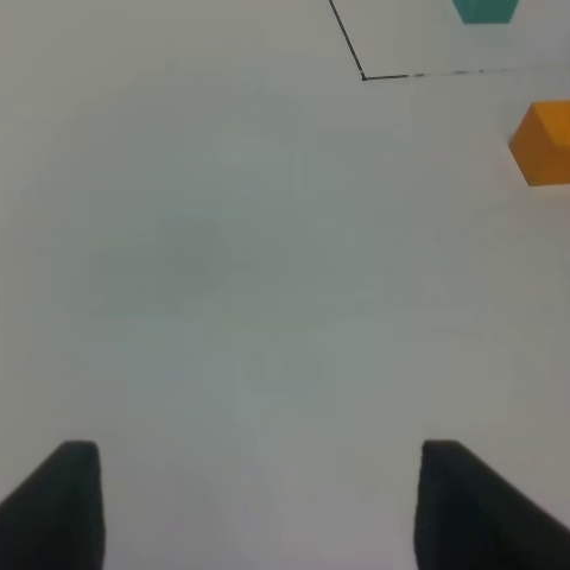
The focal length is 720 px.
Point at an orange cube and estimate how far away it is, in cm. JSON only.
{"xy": [562, 141], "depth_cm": 45.2}
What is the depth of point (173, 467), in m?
0.36
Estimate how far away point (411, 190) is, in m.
0.47
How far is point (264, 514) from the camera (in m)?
0.35
